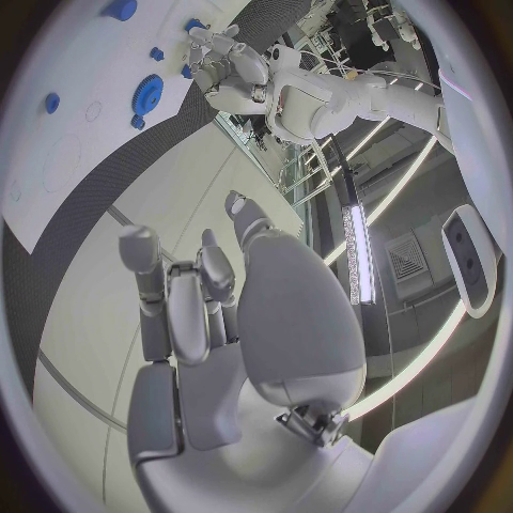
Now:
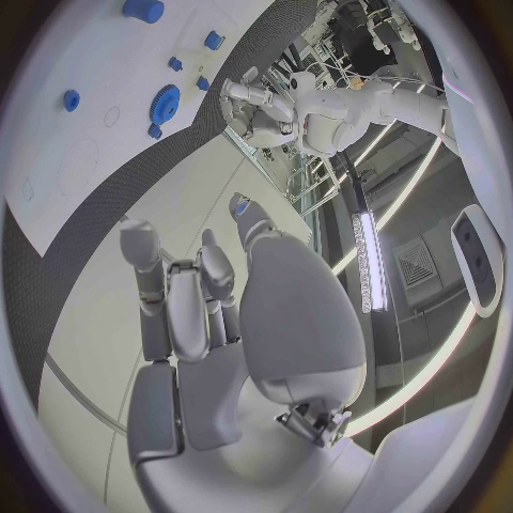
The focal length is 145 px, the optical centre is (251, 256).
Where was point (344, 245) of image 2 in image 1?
[336, 236]
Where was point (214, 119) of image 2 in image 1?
[202, 107]
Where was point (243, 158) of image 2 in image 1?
[234, 148]
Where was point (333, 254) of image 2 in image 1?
[325, 245]
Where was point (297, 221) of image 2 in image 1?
[289, 213]
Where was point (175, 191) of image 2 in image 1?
[165, 181]
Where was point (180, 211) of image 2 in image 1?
[169, 200]
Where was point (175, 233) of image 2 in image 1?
[165, 223]
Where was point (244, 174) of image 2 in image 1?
[235, 164]
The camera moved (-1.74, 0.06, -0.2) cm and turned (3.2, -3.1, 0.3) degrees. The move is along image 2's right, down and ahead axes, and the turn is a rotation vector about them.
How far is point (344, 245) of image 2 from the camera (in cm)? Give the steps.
In image 1: (336, 236)
Lens distortion: too large to triangulate
Depth ~ 244.7 cm
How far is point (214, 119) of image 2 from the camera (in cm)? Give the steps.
In image 1: (202, 107)
Lens distortion: too large to triangulate
Depth ~ 40.6 cm
